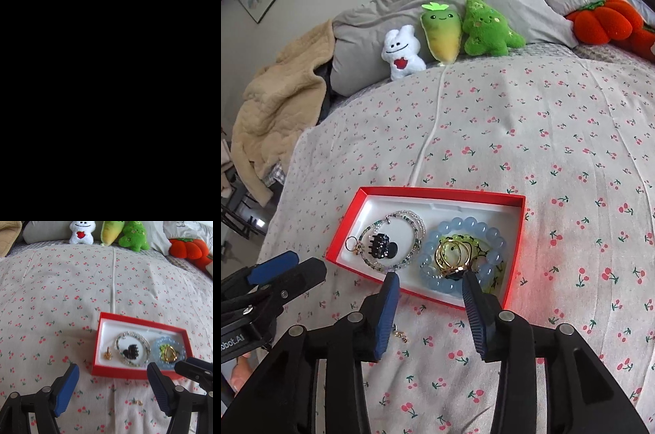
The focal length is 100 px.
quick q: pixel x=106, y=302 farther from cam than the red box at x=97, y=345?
yes
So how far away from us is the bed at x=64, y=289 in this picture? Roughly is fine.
290 mm
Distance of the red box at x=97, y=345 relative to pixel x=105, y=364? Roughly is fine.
31 mm
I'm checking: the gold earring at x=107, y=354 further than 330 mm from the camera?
no
